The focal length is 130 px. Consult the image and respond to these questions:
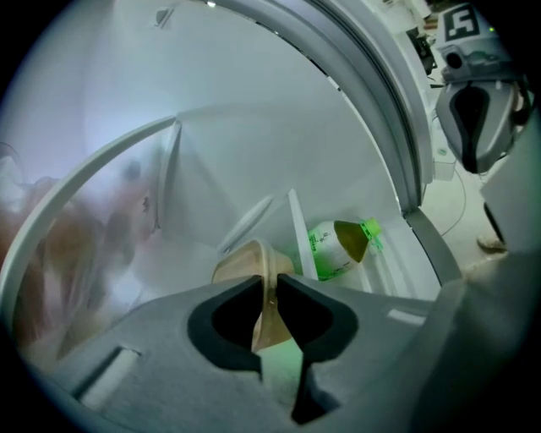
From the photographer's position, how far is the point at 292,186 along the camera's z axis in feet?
0.67

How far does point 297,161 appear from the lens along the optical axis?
17.5 cm

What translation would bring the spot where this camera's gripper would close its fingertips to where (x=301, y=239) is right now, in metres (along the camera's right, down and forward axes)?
(0.027, -0.024, 0.032)

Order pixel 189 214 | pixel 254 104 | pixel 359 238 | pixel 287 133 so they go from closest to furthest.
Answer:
pixel 254 104 < pixel 287 133 < pixel 359 238 < pixel 189 214

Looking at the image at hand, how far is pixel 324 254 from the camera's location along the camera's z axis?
0.619 ft

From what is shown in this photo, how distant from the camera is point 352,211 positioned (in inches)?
10.00

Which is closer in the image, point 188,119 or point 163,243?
point 188,119

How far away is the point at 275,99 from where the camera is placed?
0.12m

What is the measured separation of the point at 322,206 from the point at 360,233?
87 mm

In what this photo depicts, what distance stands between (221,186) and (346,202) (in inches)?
9.36

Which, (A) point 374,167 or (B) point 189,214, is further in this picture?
(B) point 189,214

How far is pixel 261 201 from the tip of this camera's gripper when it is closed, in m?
0.14

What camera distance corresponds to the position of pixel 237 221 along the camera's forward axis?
0.26 metres

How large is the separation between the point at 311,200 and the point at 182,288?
34.4 cm

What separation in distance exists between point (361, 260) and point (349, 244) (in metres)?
0.05

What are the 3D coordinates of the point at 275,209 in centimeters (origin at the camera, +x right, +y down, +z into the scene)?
(0.8, -0.8, 23.6)

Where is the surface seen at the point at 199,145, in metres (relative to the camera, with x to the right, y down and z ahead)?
(-0.097, -0.092, 0.148)

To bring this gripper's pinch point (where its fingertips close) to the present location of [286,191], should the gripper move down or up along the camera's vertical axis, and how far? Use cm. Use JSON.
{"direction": "up", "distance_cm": 9.1}

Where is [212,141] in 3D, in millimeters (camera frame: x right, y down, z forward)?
(-77, -95, 147)

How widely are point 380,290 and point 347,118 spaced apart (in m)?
0.30

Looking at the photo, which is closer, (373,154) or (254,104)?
(254,104)

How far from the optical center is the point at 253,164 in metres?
0.17

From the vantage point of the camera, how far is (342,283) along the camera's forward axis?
22.5 centimetres

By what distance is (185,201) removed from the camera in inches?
8.41

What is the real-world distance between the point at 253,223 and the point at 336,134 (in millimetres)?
212

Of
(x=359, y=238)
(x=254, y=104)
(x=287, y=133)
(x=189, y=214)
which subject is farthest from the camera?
(x=189, y=214)

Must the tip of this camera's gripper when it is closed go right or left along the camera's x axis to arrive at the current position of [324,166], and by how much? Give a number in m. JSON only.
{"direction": "right", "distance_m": 0.074}
